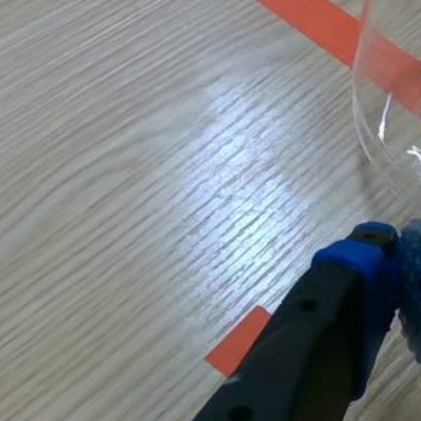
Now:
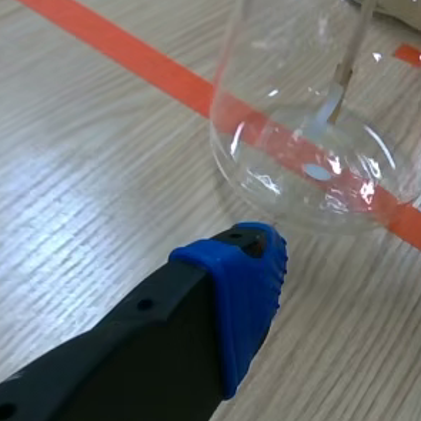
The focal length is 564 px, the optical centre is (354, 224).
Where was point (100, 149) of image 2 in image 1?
[226, 111]
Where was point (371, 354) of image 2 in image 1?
out of view
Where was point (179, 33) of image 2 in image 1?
out of view
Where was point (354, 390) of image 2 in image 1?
out of view
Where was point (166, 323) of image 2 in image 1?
on the gripper
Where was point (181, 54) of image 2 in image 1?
out of view
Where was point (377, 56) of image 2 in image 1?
out of view
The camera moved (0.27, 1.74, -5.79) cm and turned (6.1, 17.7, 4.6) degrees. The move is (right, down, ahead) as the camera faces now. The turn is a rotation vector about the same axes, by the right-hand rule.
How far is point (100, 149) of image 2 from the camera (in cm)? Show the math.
In image 1: (226, 111)
Lens distortion: small
Without the rotation = (226, 111) rotated by (-6.1, -17.7, -4.6) degrees = (18, 181)
Parallax in x = 18 - 100 = -82 px
Pixels from centre = 18 - 354 = -336 px
Depth = (focal length * move right - pixels from centre * move ahead) / parallax = (564 * 0.27 - (-336) * (-5.79)) / (-82) = (152.28 - 1945.44) / (-82) = -1793.16 / (-82) = 21.9 cm
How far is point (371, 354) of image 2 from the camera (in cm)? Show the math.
In image 1: out of view, so can't triangulate
Depth by eye ~ 20.3 cm
